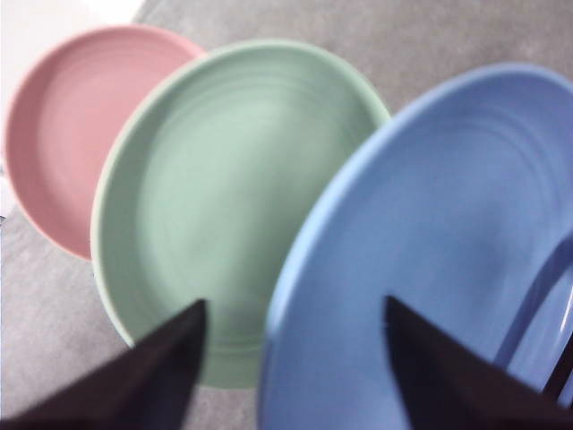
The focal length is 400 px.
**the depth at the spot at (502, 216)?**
Its depth is about 181 millimetres.

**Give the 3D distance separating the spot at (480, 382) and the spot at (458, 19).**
Straight line: 356 millimetres.

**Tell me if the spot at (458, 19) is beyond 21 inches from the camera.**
No

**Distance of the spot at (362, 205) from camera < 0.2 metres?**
Yes

